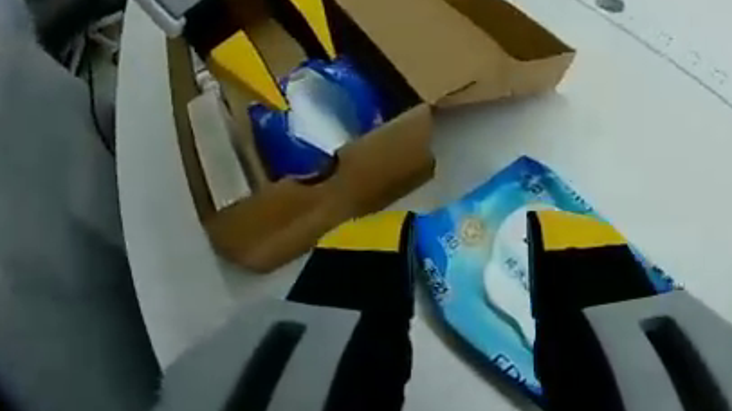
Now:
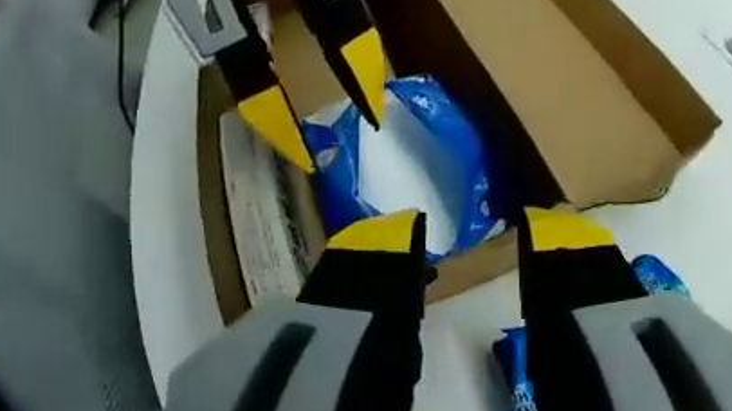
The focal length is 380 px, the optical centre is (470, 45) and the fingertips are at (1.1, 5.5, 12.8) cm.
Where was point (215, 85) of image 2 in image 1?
[180, 72]
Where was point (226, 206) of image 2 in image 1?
[198, 159]
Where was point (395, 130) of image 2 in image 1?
[311, 94]
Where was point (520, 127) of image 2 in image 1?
[401, 77]
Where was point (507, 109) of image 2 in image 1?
[392, 68]
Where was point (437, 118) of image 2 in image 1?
[341, 80]
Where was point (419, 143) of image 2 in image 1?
[329, 98]
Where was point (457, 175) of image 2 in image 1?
[358, 115]
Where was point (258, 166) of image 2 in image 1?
[218, 131]
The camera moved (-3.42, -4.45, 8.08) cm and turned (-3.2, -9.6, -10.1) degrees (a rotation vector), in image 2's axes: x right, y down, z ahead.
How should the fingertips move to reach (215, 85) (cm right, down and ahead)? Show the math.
In image 1: (180, 72)
Lens distortion: too large to triangulate
Depth by eye ~ 19.6 cm
Right of the camera ~ -15.7 cm
Down from the camera ~ 2.5 cm
Offset = (right, down, depth) - fingertips = (-15.7, 2.5, 19.6) - (1.1, 5.5, 12.8) = (-16.8, -3.0, 6.8) cm
Would the fingertips close on that exact spot? no
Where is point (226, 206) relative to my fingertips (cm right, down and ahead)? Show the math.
In image 1: (198, 159)
Lens distortion: too large to triangulate
Depth by eye ~ 14.9 cm
Right of the camera ~ -12.2 cm
Down from the camera ~ 8.0 cm
Offset = (right, down, depth) - fingertips = (-12.2, 8.0, 14.9) - (1.1, 5.5, 12.8) = (-13.3, 2.5, 2.1) cm
Would the fingertips close on that exact spot? no
